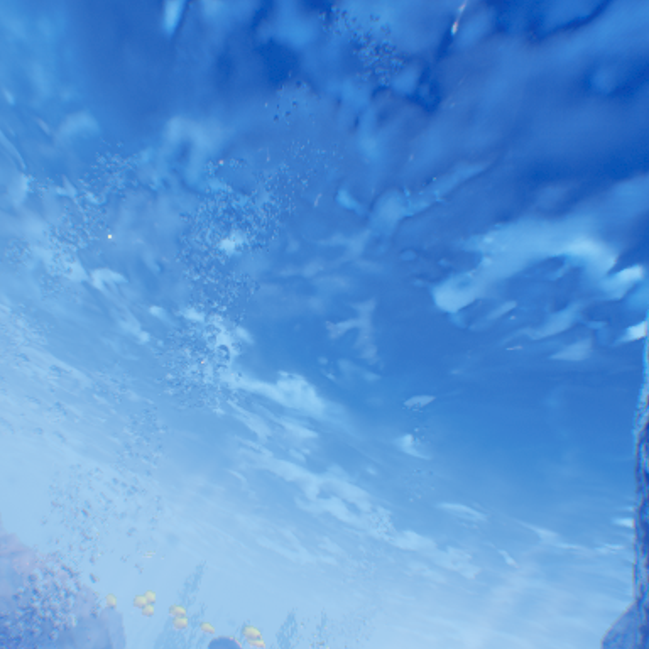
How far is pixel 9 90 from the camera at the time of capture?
501 inches

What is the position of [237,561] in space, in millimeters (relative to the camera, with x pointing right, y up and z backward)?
(-9682, -26241, -56665)

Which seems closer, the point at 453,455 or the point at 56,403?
the point at 453,455

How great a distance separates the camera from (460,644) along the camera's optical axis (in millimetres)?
45594

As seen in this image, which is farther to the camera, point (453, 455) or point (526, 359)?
point (453, 455)

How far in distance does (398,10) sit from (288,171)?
3.88 metres

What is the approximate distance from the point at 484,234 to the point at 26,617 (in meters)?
14.8

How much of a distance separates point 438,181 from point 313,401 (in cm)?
1083

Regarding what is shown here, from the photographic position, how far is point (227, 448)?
90.5 feet

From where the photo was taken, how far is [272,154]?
456 inches

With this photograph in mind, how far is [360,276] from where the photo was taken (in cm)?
1358

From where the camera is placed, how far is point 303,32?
9.44 metres

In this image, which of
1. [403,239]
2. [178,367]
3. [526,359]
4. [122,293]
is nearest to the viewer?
[403,239]

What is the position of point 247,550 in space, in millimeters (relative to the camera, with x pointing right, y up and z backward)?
(-7332, -21325, -48643)

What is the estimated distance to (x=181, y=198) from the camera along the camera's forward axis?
44.7 feet

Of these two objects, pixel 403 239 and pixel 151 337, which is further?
pixel 151 337

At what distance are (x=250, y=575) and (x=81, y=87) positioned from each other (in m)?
60.3

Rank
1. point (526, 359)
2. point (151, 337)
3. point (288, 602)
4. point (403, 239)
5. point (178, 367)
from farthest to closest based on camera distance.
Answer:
1. point (288, 602)
2. point (178, 367)
3. point (151, 337)
4. point (526, 359)
5. point (403, 239)

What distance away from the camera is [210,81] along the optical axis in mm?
10735

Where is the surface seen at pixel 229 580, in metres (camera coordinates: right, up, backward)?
(-13.76, -36.71, -73.19)

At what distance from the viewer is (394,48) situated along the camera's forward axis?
9161mm

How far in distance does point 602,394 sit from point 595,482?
479 centimetres

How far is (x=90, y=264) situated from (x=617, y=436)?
16.6 m
